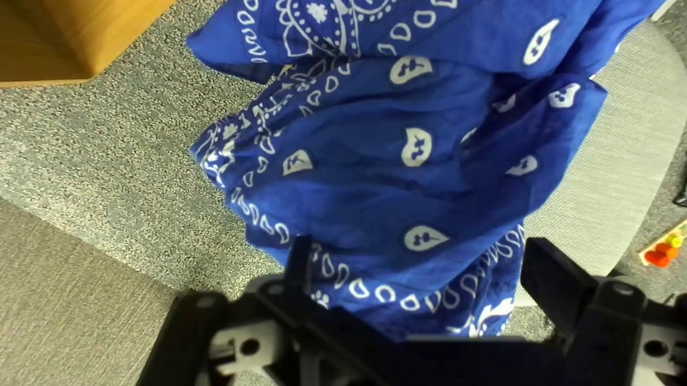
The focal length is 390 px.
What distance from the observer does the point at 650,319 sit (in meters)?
0.108

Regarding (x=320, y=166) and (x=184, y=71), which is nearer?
(x=320, y=166)

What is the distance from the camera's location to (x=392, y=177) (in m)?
0.143

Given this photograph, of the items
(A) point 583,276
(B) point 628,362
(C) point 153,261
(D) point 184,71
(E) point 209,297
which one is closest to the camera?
(B) point 628,362

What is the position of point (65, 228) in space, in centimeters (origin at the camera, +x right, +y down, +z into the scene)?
(-65.5, 7.7, 92.4)

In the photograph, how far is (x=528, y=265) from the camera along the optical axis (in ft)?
0.516

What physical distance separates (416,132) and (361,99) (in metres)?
0.027

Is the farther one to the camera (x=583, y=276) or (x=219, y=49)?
(x=219, y=49)

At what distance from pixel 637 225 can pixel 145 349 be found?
3.720 ft

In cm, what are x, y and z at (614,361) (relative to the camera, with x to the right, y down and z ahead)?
(5.5, 3.4, 8.0)

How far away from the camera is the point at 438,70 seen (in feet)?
0.466

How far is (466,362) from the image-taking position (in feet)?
0.289

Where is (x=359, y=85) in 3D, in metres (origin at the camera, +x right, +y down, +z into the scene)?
(0.006, -0.044, 0.156)

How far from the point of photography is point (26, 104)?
0.824 metres

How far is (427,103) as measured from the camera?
143 mm

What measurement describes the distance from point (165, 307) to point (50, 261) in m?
0.285

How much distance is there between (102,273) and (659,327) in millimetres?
1114

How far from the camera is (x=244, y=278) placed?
105.4 cm

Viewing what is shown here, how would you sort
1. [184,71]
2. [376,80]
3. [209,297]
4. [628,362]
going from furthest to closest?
[184,71] > [376,80] > [209,297] > [628,362]

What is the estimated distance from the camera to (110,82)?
850mm

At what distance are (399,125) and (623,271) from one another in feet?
4.244

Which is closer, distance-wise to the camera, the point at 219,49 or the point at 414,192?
the point at 414,192

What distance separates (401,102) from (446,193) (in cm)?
3.8
